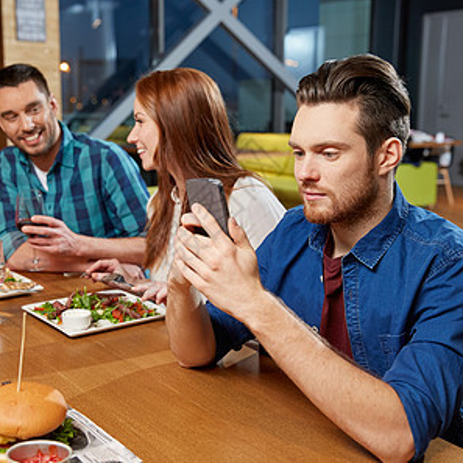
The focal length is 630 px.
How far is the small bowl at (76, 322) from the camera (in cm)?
153.1
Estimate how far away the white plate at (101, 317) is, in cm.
160.3
